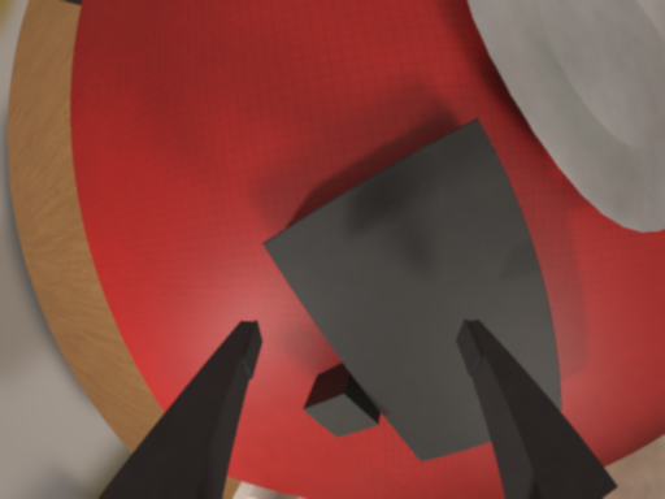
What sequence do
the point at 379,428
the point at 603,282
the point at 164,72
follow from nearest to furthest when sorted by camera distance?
1. the point at 603,282
2. the point at 164,72
3. the point at 379,428

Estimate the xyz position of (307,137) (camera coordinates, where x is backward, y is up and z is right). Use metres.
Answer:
(-0.154, 0.067, -0.015)

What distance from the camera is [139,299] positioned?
24.0cm

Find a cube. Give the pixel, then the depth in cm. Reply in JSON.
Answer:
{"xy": [340, 403], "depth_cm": 16.2}

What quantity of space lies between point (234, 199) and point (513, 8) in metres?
0.222

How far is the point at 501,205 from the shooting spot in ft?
0.369

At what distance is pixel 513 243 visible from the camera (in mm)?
116

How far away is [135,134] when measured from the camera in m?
0.182

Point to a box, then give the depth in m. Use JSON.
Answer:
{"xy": [421, 283], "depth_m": 0.133}

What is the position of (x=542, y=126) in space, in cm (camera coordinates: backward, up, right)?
(-10.5, 6.5, 11.1)

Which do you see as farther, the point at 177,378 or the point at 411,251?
the point at 177,378

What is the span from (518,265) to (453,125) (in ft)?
0.277

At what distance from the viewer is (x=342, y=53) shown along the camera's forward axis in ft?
0.439

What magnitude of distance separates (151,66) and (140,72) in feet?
0.049

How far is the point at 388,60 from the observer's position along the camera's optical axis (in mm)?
130

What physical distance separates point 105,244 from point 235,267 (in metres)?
0.186

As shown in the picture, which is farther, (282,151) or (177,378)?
(177,378)

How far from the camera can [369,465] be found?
241mm

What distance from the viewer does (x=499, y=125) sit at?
0.414ft
